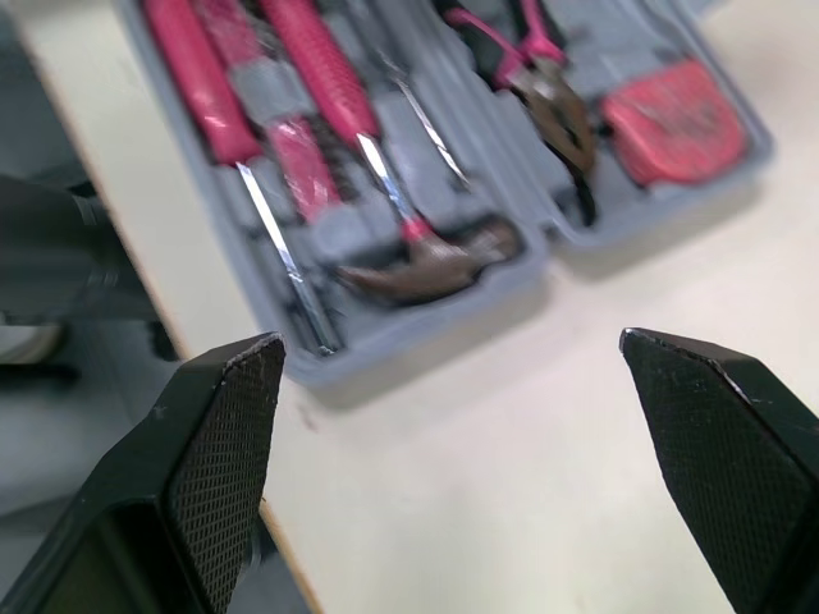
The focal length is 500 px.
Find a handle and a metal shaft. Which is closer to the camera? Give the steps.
Handle: at (328, 73), depth ≈ 22.1 cm
Metal shaft: at (328, 339), depth ≈ 19.5 cm
Depths: 19.5 < 22.1
Closer: metal shaft
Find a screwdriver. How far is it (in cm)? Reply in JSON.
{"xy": [192, 58], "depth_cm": 21.6}
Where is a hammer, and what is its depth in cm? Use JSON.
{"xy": [442, 269], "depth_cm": 20.2}
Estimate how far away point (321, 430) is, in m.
0.193
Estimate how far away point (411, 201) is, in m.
0.213
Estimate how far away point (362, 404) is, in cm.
19.6
